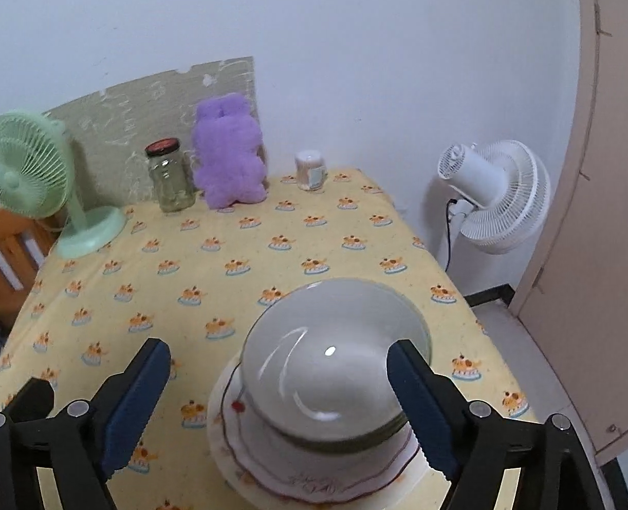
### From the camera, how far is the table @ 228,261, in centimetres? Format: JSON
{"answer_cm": 47.1}

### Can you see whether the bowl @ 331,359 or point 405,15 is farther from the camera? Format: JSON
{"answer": "point 405,15"}

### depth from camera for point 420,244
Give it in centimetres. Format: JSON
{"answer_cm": 49.7}

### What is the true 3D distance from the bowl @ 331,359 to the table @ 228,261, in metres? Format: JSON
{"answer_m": 0.288}

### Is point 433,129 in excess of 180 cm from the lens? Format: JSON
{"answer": false}

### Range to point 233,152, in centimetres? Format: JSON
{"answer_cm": 54.9}

